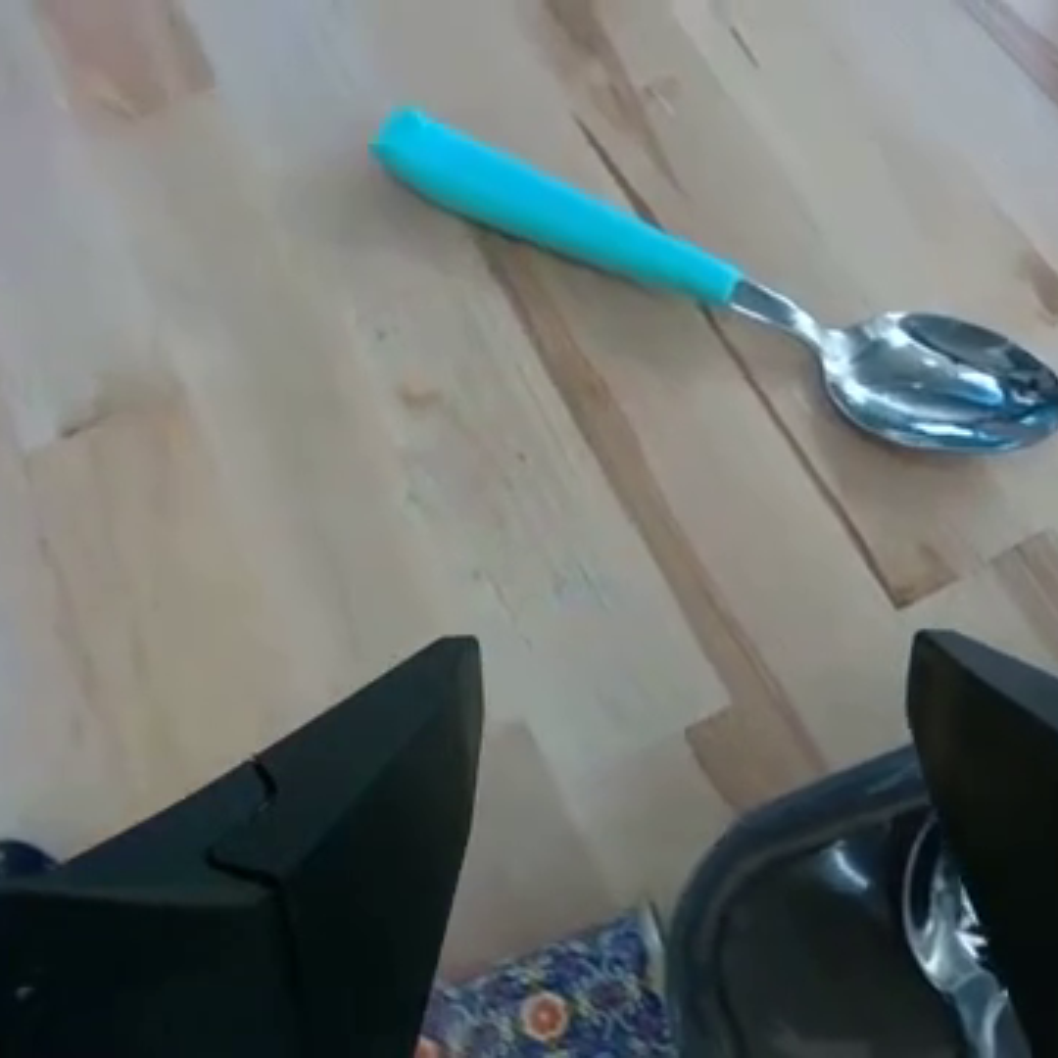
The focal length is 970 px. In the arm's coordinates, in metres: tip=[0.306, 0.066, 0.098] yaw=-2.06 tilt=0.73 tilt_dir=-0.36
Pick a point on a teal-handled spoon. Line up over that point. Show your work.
Teal-handled spoon: at (703, 280)
Going straight down, the gripper lands at: (732, 783)
Offset right in the image ≈ -0.003 m
Offset up in the image ≈ 0.122 m
Image right, in the arm's axes = (cos(yaw), sin(yaw)) = (cos(-2.06), sin(-2.06)) = (-0.470, -0.883)
Image up, in the arm's axes = (-sin(yaw), cos(yaw)) = (0.883, -0.470)
Move = offset right × image right + offset up × image up = -0.003 × (-0.470, -0.883) + 0.122 × (0.883, -0.470) = (0.109, -0.055) m
Goal = tip + move = (0.306, 0.066) + (0.109, -0.055) = (0.415, 0.011) m
Length of the move = √(0.109² + (-0.055)²) = 0.122 m
Lined up to begin with (within 0.02 m)? 0.122 ≥ 0.02, so no
